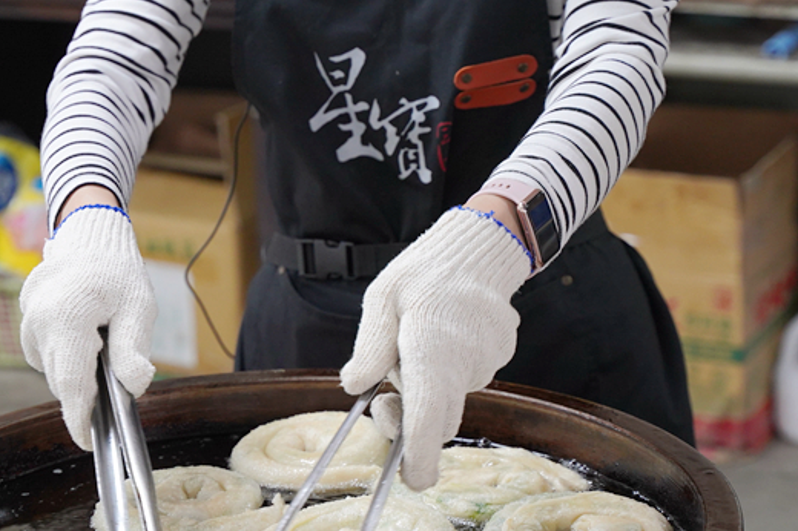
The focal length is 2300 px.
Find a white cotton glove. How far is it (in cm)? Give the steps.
Location: (438, 332)
Opposite edges: (405, 482), (481, 215)
Size in the image = √((481 - 405)² + (482 - 215)²) = 278 px
Physical size ≈ 21.4 cm
Depth = focal length · physical size / size in the image = 2300 · 21.4 / 278 = 177.1 cm
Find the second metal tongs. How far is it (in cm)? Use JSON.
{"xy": [112, 494], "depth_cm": 173.9}
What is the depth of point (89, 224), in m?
1.947
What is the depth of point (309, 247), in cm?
225.7
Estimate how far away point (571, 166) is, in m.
1.878
